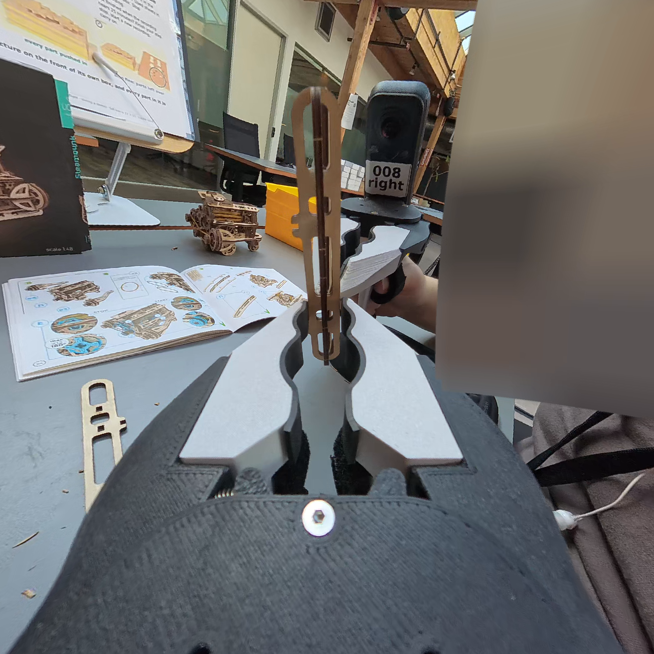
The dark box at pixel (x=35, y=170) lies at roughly 26.8 centimetres from the camera.
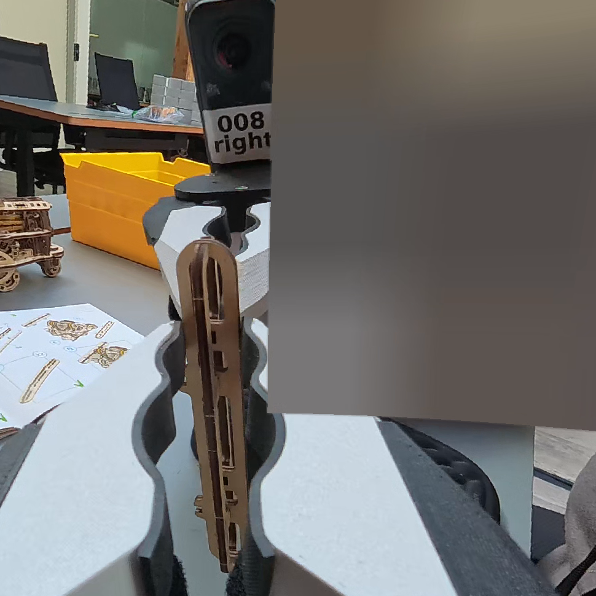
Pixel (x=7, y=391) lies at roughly 28.9 centimetres from the camera.
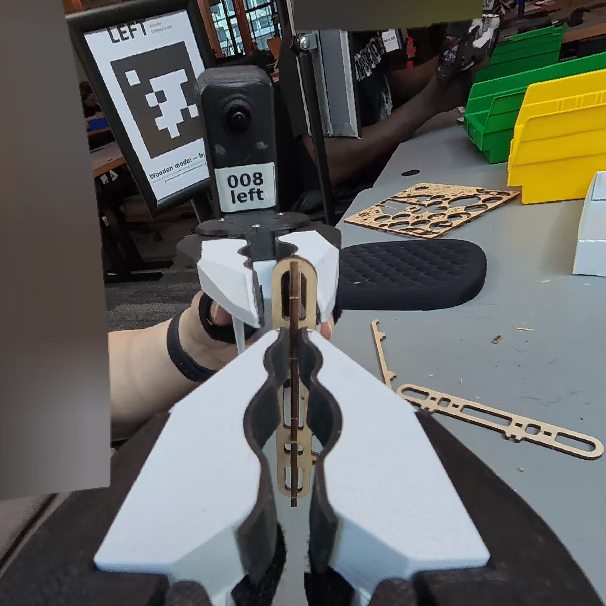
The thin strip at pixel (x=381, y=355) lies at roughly 34.7 centimetres from the camera.
